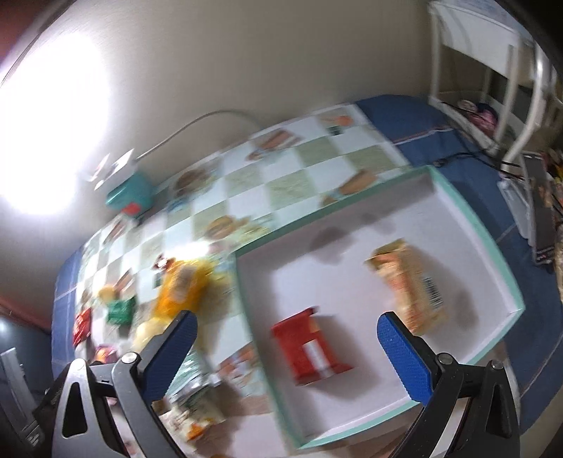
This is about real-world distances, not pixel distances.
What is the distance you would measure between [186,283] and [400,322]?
0.234m

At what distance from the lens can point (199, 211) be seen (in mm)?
340

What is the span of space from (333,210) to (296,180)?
93 mm

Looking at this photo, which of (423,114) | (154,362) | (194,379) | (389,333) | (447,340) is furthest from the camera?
(423,114)

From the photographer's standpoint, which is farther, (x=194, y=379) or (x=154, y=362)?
(x=194, y=379)

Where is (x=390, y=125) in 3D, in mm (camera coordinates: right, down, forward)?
(195, -226, 320)

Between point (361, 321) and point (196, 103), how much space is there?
432 millimetres

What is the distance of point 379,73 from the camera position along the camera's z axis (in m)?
0.324

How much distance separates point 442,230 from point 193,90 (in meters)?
0.450

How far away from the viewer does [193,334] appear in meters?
0.099

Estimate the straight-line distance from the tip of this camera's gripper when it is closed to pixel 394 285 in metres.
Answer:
0.110

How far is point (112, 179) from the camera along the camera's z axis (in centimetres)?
30.0

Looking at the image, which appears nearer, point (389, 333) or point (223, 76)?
point (389, 333)

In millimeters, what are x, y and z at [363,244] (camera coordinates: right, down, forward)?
(92, -5, 242)

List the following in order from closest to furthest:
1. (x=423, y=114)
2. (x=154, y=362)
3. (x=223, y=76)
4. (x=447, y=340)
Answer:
(x=154, y=362) < (x=447, y=340) < (x=223, y=76) < (x=423, y=114)

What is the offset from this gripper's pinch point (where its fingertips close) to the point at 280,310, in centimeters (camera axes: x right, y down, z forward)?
(-0.6, 3.3, 10.5)

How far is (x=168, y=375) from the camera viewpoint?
2.81 inches

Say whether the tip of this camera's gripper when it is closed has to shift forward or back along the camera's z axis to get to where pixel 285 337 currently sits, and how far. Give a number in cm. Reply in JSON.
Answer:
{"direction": "forward", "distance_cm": 6.4}

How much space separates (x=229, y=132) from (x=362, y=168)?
27.1 centimetres

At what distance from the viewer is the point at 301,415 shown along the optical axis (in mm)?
177

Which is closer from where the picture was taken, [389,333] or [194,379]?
[389,333]

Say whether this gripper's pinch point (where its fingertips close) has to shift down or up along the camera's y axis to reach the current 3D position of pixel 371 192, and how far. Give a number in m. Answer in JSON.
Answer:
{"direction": "up", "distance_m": 0.105}

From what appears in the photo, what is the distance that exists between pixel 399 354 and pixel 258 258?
0.673ft

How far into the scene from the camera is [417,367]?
0.063 m

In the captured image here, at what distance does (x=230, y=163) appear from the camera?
0.372m

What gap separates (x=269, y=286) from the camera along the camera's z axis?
25.0 cm

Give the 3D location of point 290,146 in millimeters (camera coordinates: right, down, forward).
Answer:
(10, -178, 350)
